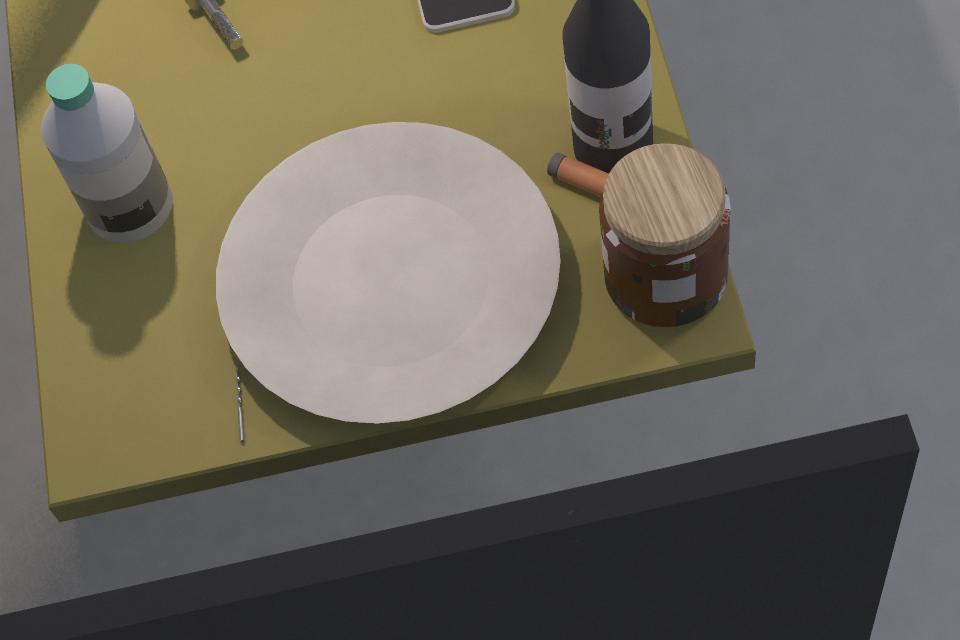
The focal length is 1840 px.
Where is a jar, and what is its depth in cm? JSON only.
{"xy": [665, 235], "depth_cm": 120.9}
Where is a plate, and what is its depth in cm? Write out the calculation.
Location: (387, 272)
Edge pixels: (216, 272), (558, 272)
Size in the image = 558 - 216 = 342 px
Real size ~ 24.9 cm
Distance from the camera = focal length * real size / size in the image = 1840 * 24.9 / 342 = 134.0 cm
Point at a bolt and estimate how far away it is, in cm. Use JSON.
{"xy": [218, 20], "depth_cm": 145.3}
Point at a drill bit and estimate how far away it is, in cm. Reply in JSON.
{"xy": [239, 407], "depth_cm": 130.4}
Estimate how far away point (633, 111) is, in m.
1.30
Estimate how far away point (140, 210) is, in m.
1.36
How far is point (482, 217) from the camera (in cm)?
135.5
